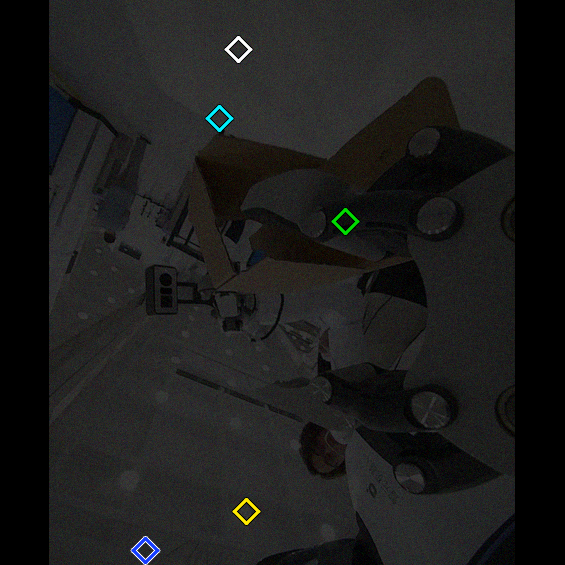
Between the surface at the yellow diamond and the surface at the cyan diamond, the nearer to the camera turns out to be the surface at the cyan diamond.
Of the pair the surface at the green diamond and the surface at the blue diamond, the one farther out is the surface at the blue diamond.
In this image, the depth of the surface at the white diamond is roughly 0.4 m.
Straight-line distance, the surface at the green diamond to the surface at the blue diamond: 3.4 m.
